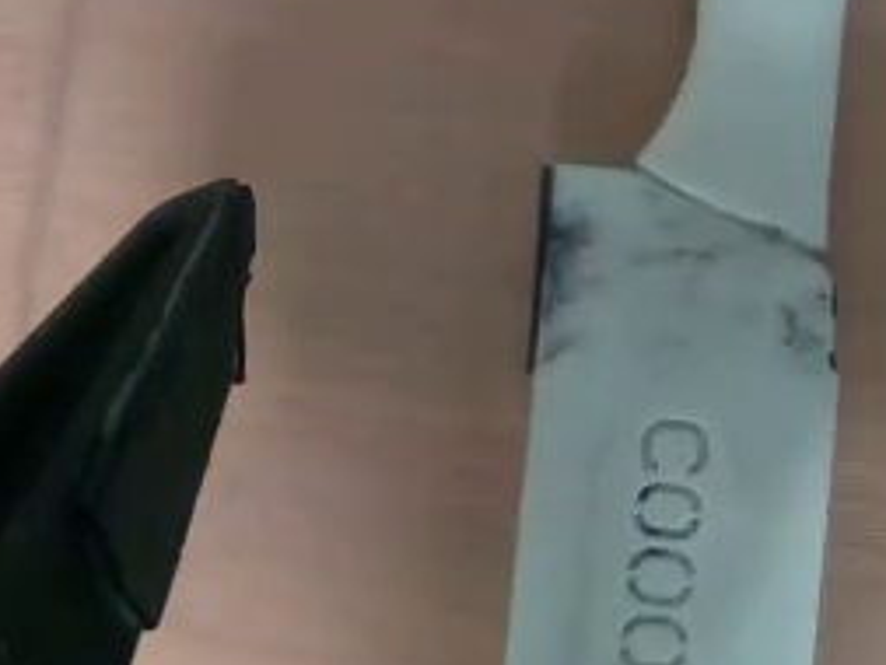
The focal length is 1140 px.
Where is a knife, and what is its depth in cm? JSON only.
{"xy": [688, 306], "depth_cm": 15.5}
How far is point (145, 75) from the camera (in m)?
0.18
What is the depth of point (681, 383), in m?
0.15
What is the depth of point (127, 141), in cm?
18.1
